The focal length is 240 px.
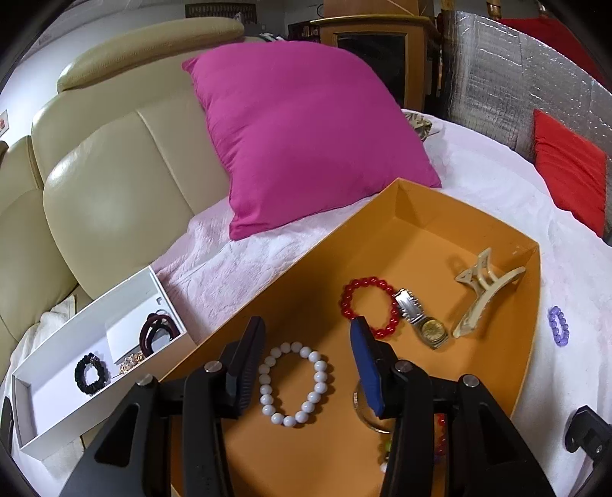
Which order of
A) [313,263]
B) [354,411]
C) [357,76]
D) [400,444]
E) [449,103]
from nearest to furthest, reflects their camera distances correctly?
1. [400,444]
2. [354,411]
3. [313,263]
4. [357,76]
5. [449,103]

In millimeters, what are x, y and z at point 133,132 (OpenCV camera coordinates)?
(-274, -209, 256)

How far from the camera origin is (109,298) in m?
0.223

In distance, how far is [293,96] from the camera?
0.835ft

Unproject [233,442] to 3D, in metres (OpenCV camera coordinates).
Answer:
(-0.057, 0.143, 0.139)

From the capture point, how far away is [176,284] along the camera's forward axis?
273 mm

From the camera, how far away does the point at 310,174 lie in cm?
27.6

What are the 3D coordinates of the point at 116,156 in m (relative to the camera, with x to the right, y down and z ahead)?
(-0.291, -0.163, 0.247)

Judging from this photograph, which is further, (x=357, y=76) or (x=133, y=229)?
(x=357, y=76)

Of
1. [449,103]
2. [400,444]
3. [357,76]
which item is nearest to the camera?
[400,444]

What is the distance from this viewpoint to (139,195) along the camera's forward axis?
0.892ft

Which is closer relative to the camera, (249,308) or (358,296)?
(249,308)

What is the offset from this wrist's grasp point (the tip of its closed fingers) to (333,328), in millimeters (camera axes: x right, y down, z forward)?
(25, 24, 71)

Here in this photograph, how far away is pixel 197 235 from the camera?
0.990ft

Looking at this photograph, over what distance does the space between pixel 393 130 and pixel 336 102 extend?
11.3 cm

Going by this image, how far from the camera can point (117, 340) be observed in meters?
0.208

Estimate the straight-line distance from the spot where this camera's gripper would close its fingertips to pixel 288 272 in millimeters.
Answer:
60

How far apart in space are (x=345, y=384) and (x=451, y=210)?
223mm

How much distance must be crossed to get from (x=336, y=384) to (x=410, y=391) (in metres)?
0.120

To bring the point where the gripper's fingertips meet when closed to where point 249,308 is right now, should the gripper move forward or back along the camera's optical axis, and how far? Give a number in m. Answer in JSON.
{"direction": "forward", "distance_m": 0.036}

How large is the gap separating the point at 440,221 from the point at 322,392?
0.236 m

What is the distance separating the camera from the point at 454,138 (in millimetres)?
425

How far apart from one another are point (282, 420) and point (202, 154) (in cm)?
36.3

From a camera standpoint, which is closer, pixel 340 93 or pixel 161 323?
pixel 161 323

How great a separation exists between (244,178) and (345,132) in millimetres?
148

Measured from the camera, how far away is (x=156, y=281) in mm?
246

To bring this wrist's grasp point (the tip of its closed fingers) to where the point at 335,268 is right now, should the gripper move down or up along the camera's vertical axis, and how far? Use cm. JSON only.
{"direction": "up", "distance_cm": 2.9}
